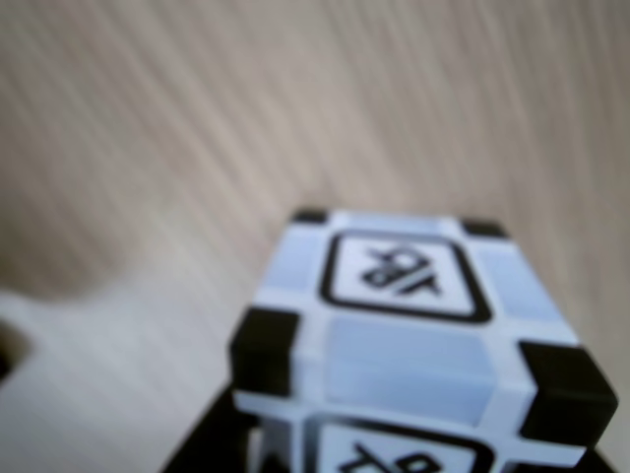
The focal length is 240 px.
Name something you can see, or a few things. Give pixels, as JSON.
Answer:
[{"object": "cube", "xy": [404, 325]}]

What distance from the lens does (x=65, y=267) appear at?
9.5 cm
